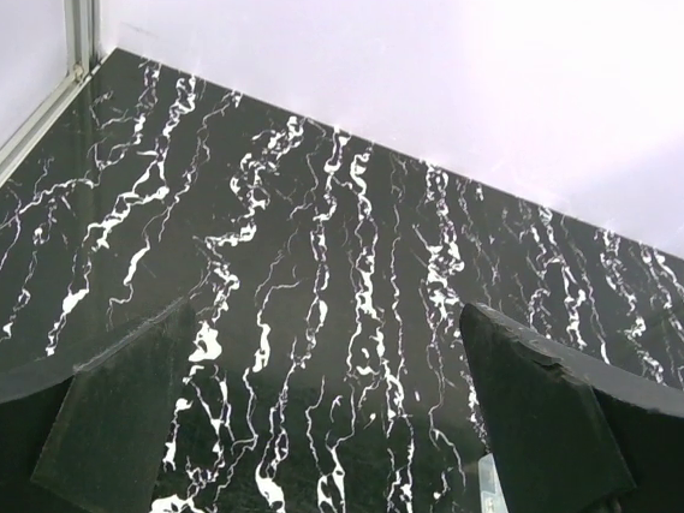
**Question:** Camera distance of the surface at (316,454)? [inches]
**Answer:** 16.2

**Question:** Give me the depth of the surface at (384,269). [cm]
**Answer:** 58.1

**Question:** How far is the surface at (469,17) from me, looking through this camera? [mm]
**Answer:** 586

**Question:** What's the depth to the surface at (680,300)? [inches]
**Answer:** 31.6

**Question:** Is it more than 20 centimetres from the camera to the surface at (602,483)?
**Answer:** no

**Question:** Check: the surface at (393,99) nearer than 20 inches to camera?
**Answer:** no

